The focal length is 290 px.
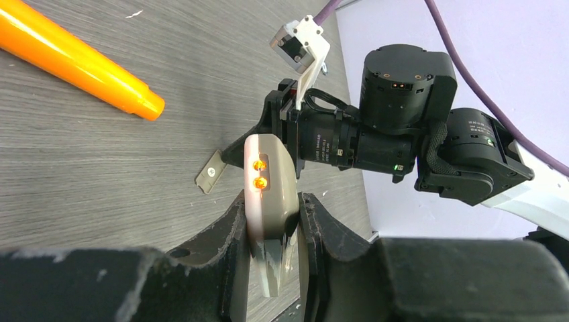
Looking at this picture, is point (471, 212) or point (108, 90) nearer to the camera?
point (108, 90)

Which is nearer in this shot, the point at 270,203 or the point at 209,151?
the point at 270,203

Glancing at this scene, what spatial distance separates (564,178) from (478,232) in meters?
0.547

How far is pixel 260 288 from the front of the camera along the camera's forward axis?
384 mm

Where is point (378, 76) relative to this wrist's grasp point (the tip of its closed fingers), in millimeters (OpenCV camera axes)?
(73, -81, 64)

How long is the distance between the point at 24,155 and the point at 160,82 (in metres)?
0.140

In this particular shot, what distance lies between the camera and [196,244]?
0.081 metres

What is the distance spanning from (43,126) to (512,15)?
931 millimetres

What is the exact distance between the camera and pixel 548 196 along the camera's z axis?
26.0 centimetres

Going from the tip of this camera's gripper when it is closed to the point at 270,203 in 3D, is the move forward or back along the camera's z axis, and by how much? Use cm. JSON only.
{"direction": "back", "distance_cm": 4.0}

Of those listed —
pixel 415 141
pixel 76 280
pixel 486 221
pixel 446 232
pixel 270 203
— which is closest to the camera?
pixel 76 280

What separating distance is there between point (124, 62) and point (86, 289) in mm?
294

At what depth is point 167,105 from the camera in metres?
0.306

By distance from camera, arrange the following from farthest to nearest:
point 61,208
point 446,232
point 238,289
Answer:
point 446,232
point 61,208
point 238,289

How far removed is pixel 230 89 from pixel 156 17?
0.402 ft

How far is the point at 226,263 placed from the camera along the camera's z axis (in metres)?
0.068

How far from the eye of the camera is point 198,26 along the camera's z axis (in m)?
0.364

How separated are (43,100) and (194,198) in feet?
0.512

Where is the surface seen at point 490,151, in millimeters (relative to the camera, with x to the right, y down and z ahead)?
(175, -8, 244)

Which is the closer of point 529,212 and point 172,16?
point 529,212

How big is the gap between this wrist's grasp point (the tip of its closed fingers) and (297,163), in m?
0.147

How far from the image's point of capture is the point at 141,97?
9.88 inches

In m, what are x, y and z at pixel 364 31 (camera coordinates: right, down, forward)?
(0.243, -0.397, 0.882)

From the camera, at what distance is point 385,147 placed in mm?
266

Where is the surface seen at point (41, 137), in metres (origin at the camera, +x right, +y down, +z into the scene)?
(-0.176, -0.018, 0.207)

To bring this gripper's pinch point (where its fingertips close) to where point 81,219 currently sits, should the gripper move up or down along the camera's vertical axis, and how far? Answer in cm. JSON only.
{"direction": "down", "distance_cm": 2.6}

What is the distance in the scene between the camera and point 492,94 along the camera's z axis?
715mm
